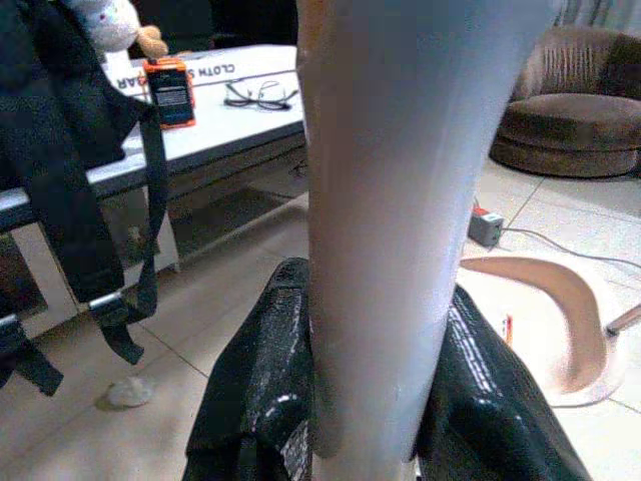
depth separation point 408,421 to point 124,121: 0.395 m
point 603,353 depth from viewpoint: 0.491 m
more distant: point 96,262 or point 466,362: Point 96,262
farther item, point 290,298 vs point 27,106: Point 27,106
